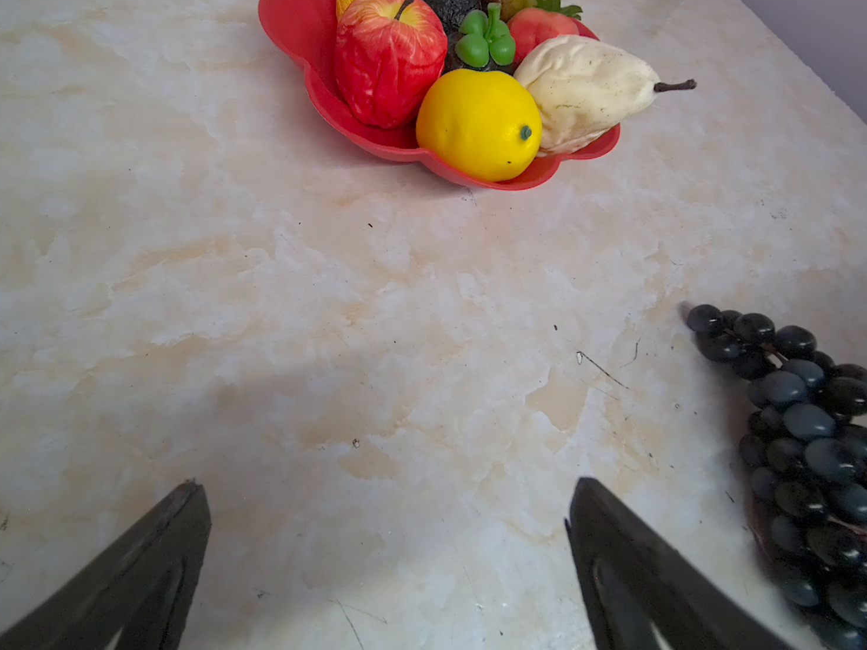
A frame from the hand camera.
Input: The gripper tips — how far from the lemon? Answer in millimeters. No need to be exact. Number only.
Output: 183
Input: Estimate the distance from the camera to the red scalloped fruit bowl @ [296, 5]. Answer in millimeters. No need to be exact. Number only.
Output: 262
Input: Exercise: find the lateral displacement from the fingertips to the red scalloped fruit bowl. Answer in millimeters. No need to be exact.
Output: 57 to the left
